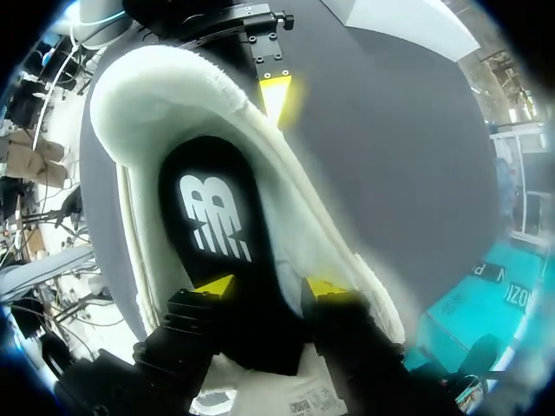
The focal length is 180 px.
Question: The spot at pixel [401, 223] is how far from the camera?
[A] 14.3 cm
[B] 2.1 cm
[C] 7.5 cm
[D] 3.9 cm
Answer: A

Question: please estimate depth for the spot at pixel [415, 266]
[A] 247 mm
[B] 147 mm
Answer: B

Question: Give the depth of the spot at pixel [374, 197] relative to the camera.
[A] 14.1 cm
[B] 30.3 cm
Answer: A

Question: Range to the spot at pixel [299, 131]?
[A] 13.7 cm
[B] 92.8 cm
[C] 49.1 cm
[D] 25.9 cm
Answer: A

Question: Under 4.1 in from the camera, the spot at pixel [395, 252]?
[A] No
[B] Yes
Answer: A

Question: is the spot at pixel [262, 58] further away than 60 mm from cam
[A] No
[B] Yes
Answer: B

